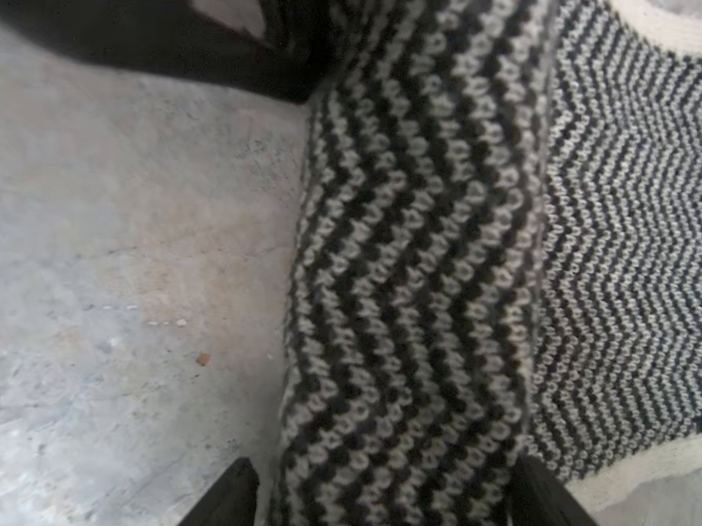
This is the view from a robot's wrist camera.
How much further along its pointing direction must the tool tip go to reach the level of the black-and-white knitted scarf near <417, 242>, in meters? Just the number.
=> 0.020
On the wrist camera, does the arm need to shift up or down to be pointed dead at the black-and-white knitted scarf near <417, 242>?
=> up
